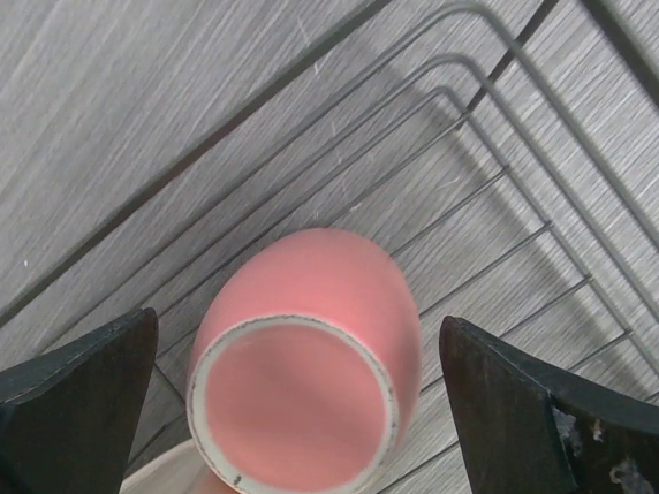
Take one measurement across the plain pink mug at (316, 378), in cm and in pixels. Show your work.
True size ≈ 6.5 cm
Edges: (224, 286), (391, 454)
Size in the image = √((391 - 224)² + (454 - 286)²) = 237 px
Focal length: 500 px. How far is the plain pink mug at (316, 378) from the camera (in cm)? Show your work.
Depth = focal length · true size / size in the image = 500 · 6.5 / 237 = 13.7 cm
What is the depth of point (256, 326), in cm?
12.5
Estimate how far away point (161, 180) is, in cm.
26.0
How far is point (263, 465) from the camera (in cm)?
13.4
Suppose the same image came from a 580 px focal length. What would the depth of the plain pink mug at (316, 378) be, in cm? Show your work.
Depth = focal length · true size / size in the image = 580 · 6.5 / 237 = 15.9 cm
